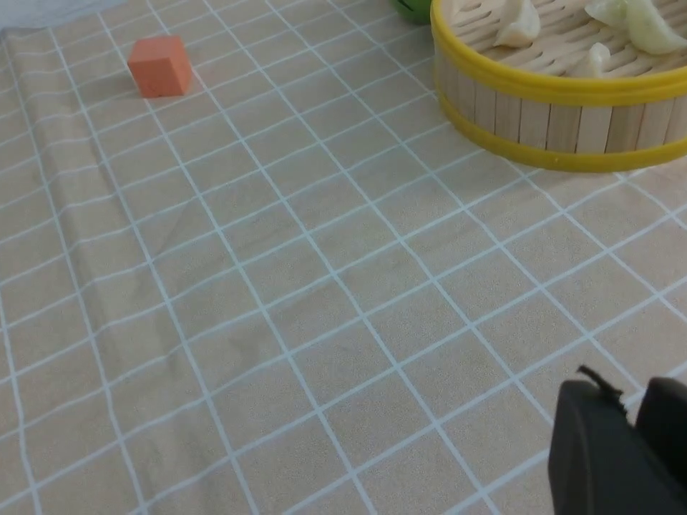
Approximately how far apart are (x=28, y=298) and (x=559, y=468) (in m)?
0.389

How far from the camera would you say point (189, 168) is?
479 millimetres

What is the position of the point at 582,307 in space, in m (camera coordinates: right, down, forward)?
(0.131, 0.027, 0.349)

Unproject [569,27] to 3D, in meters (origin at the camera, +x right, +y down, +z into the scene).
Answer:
(0.162, -0.165, 0.461)

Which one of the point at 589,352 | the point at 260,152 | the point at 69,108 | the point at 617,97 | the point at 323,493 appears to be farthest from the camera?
the point at 69,108

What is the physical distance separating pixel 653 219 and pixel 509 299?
103 mm

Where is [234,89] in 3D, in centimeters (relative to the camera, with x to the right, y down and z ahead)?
(-8.9, -13.8, 53.7)

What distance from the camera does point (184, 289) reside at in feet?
1.323

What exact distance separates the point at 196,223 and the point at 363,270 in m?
0.125

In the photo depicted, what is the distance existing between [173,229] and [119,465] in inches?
6.47

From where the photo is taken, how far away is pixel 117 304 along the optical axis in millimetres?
404

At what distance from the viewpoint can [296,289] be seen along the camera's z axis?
389 mm

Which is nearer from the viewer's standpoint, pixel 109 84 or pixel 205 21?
pixel 109 84

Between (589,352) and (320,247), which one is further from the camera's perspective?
(320,247)

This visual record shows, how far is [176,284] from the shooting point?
1.335 feet

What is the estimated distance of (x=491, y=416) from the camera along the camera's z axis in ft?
1.039

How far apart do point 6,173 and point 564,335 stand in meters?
0.425

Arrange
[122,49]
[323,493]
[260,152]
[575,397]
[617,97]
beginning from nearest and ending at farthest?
[575,397] < [323,493] < [617,97] < [260,152] < [122,49]

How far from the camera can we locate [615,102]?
0.378 metres

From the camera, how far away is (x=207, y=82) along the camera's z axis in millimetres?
549

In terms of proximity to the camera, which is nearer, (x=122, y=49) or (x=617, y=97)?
(x=617, y=97)

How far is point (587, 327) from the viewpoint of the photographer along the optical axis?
340 millimetres

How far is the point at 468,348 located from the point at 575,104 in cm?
16.3
